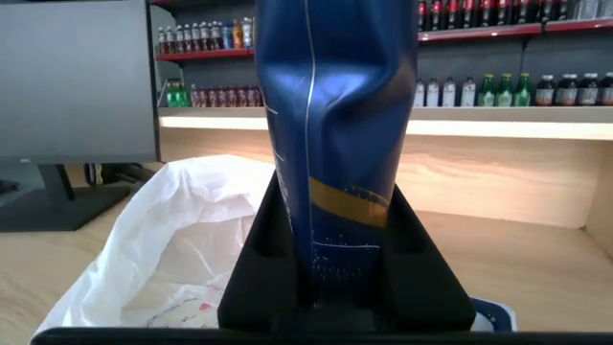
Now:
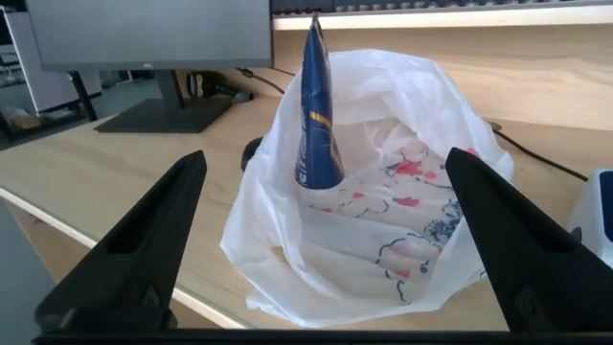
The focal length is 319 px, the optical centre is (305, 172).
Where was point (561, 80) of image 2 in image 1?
[418, 172]
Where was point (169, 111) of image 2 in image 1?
[53, 204]
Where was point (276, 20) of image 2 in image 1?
[161, 118]
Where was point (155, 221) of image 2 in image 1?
on the gripper
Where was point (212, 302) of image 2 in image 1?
out of view
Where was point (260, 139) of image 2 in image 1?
hidden
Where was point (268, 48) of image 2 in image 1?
[152, 143]
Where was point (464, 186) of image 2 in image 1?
on the gripper
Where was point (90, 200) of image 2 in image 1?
out of view
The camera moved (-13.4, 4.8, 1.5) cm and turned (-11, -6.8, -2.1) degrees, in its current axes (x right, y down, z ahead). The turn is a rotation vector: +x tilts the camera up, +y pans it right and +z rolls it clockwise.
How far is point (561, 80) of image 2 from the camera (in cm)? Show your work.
Same point in image 1: (418, 172)
Lens distortion: small
With the camera's turn undone = (418, 172) rotated by (11, 6.8, 2.1) degrees = (466, 114)
Disparity in x = 466 − 561 = -95 px
Pixels from centre = 466 − 305 = 161 px
Depth = (focal length × move right − pixels from centre × move ahead) / disparity = (319 × (-13.4) − 161 × 1.5) / (-95) = (-4274.6 − 241.5) / (-95) = -4516.1 / (-95) = 47.5 cm
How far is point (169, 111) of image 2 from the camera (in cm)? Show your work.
Same point in image 1: (53, 204)
Lens distortion: small
With the camera's turn undone = (53, 204) rotated by (11, 6.8, 2.1) degrees = (109, 135)
Disparity in x = 109 − 169 = -60 px
Pixels from centre = 109 − 305 = -196 px
Depth = (focal length × move right − pixels from centre × move ahead) / disparity = (319 × (-13.4) − (-196) × 1.5) / (-60) = (-4274.6 − (-294)) / (-60) = -3980.6 / (-60) = 66.3 cm
